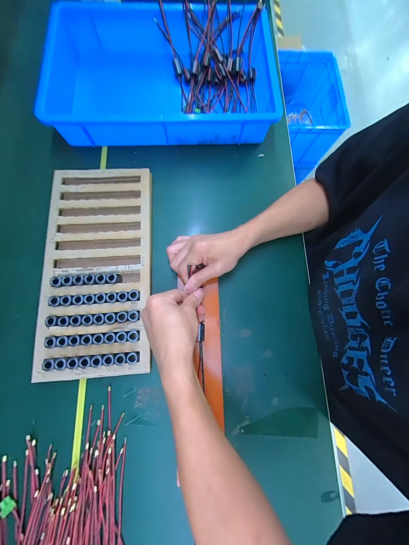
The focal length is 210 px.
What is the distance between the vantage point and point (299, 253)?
1.317 ft

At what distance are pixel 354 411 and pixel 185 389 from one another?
0.225 meters

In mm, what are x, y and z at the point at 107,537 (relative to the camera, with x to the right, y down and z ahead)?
(-135, 366, 319)

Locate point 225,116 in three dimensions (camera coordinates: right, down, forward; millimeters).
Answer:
(38, -275, 359)

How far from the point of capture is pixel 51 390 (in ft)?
1.182

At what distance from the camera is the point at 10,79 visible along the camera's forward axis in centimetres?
52.6

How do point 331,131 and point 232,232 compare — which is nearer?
point 232,232

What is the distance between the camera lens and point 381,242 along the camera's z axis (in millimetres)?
231

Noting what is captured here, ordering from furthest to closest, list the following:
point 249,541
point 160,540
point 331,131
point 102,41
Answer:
point 331,131, point 102,41, point 160,540, point 249,541

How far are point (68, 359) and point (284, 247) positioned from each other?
15.96 inches

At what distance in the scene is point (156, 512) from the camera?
33.7 cm

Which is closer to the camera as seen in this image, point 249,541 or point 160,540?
point 249,541

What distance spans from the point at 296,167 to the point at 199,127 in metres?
0.809

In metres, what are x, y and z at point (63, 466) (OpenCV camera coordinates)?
(-0.208, 0.285, 0.335)

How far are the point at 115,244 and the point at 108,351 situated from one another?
182 mm

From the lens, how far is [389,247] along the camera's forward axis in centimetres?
22.1

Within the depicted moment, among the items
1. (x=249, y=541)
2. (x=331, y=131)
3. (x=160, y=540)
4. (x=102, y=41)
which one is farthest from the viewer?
(x=331, y=131)

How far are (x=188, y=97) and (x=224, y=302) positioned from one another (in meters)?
0.437

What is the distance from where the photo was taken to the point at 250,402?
0.358 meters

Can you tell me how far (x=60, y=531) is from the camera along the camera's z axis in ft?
1.024

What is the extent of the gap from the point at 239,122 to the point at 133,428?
541 mm

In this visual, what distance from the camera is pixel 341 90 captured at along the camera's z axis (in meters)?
0.805

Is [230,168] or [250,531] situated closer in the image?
[250,531]
